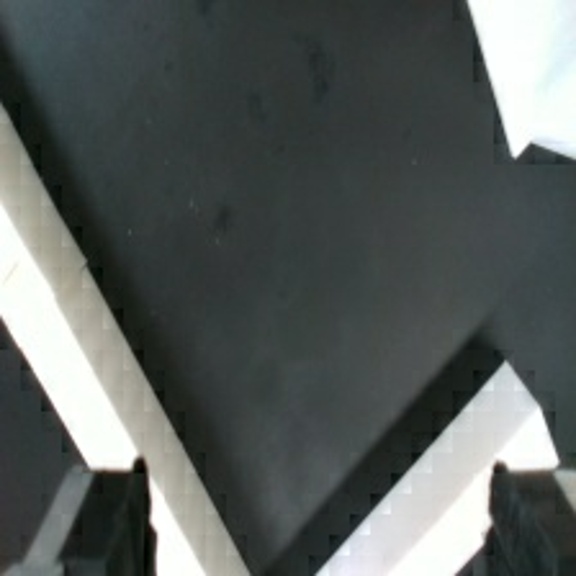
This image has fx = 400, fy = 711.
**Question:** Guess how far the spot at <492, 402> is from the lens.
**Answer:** Approximately 8.1in.

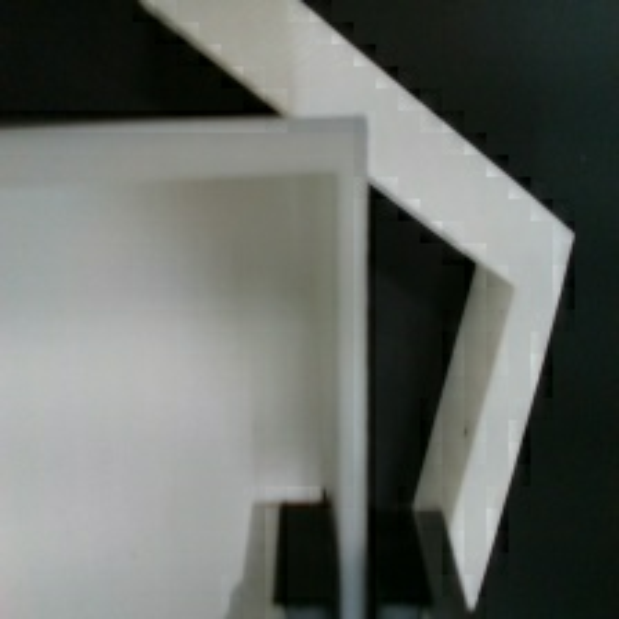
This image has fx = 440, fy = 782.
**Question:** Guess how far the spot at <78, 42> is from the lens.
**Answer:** Approximately 6.4in.

